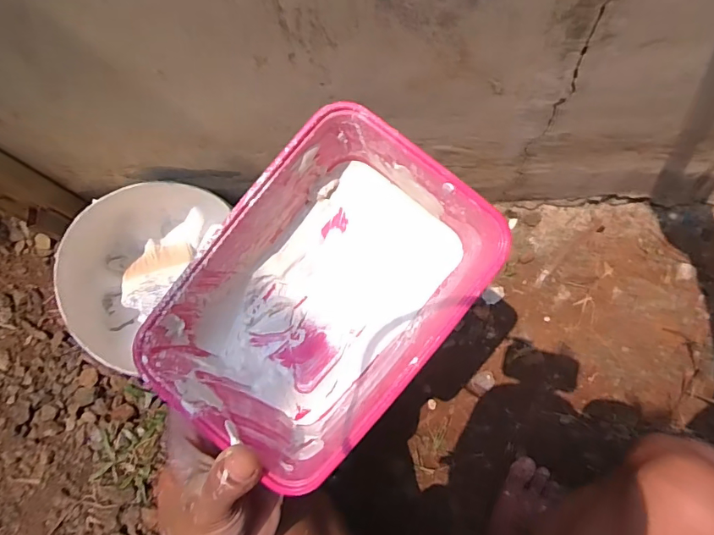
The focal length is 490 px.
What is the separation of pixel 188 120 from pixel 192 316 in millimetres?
307

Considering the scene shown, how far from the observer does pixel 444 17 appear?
14.51 inches

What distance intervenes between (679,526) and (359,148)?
0.330 m

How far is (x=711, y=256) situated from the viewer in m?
0.744

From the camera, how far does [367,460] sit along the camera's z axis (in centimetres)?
67.9

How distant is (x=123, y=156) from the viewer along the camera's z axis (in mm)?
595

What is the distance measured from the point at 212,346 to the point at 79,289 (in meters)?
0.490

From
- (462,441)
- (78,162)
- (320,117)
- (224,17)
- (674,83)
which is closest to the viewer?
(320,117)

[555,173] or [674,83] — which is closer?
[674,83]

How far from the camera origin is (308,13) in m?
0.361

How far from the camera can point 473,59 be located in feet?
1.374

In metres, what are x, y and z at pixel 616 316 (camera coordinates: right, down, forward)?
(0.378, 0.071, 0.720)

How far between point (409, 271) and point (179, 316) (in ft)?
0.421

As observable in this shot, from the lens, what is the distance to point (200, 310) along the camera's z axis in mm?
273

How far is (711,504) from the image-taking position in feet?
1.086

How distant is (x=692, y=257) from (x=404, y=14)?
624 mm

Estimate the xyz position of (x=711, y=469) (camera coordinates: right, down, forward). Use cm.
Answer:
(24.6, 14.0, 34.3)

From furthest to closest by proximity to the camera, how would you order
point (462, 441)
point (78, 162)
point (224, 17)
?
point (462, 441)
point (78, 162)
point (224, 17)

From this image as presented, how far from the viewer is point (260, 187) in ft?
0.802

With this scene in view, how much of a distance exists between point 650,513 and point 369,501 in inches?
15.72

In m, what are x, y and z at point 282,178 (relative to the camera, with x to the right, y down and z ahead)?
(-0.038, -0.045, 0.251)

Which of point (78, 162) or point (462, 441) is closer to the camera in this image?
point (78, 162)

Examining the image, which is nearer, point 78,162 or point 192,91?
point 192,91
